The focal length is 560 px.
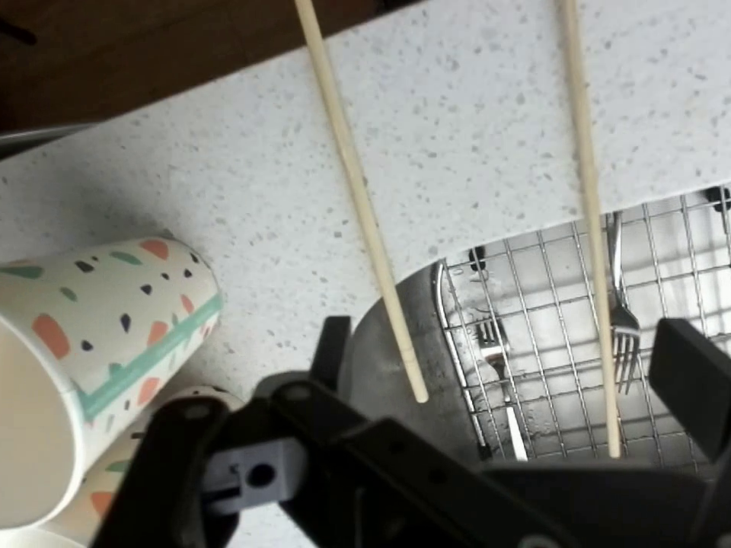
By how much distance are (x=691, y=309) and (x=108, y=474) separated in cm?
44.0

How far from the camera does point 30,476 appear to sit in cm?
19.4

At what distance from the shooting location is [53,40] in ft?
4.218

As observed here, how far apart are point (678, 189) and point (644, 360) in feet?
0.995

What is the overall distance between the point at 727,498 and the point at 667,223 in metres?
0.410

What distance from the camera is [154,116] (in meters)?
0.251

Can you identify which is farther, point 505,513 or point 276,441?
point 276,441

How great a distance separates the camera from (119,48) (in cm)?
125.6

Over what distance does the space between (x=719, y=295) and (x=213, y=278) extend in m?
0.404

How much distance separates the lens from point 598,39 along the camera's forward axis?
199mm

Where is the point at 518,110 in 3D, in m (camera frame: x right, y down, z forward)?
(0.060, -0.063, 0.214)

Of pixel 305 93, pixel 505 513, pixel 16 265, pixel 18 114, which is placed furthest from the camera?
pixel 18 114

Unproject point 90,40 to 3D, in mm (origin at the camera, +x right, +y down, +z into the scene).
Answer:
(-601, -513, 1266)

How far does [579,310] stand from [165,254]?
35.1 cm

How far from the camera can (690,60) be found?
0.194m

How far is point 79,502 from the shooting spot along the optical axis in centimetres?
20.3

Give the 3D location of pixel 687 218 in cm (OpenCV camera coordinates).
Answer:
(25.3, -4.3, 42.7)

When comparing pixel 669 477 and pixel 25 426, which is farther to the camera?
pixel 25 426

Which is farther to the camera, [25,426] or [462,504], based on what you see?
[25,426]

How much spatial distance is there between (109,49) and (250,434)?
137.4 cm

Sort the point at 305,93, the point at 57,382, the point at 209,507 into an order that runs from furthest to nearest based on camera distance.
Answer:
the point at 305,93
the point at 57,382
the point at 209,507

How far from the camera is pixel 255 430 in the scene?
0.369ft

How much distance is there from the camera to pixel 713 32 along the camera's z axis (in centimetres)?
19.0
